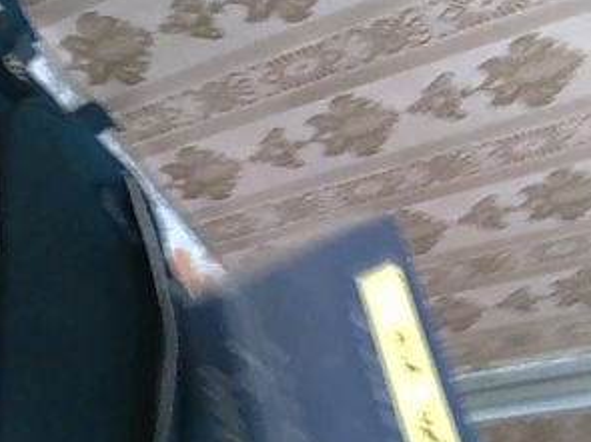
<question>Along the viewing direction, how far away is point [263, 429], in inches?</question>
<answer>5.1 in</answer>
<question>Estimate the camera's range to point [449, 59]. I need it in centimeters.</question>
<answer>57.6 cm</answer>
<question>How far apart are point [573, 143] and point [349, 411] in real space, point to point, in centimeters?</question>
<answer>51.8 cm</answer>
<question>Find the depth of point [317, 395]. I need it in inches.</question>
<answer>6.2 in</answer>
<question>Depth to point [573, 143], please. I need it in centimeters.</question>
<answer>63.5 cm</answer>
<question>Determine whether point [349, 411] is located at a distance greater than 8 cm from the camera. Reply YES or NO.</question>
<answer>YES</answer>
